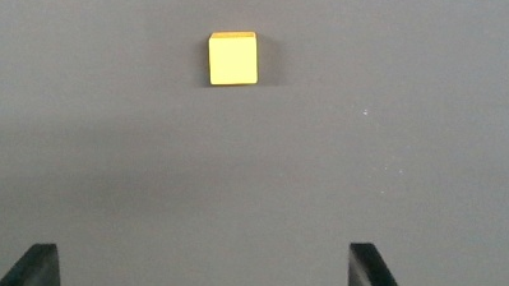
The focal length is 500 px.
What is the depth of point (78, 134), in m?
0.603
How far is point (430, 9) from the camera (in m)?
0.558
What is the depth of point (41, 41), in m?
0.580
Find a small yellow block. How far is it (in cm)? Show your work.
Pixel: (232, 49)
Edges: (233, 32), (233, 83)
Apparent span = 83 - 32 = 51 px
True span ≈ 5.4 cm
Depth = focal length × true span / apparent span = 500 × 5.4 / 51 = 52.9 cm
